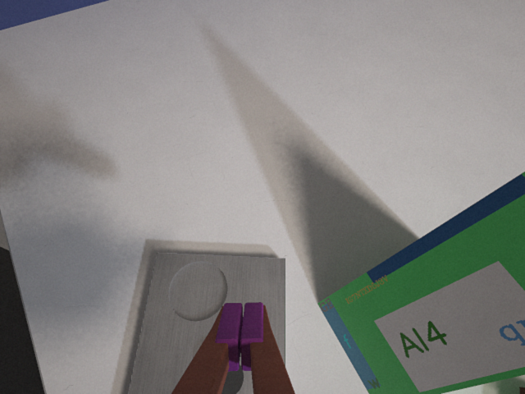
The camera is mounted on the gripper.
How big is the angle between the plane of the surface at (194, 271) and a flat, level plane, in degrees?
0
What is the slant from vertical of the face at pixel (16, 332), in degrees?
0
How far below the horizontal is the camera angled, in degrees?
62
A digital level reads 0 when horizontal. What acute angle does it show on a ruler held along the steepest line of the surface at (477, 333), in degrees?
59
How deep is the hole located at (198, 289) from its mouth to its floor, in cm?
0.4
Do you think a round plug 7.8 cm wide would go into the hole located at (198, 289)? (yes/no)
No
